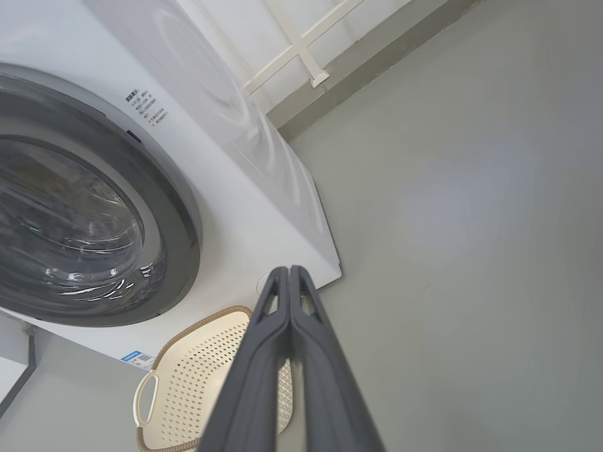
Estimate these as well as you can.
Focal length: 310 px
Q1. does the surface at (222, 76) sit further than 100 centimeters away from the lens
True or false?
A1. False

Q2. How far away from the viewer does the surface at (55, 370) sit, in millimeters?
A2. The surface at (55, 370) sits about 1145 millimeters away.

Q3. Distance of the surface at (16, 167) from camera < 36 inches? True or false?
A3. True

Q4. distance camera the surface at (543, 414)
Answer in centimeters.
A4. Maybe 34 centimeters.

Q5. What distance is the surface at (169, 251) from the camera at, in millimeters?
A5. Depth: 448 millimeters.

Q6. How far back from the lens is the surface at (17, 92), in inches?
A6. Roughly 11 inches.

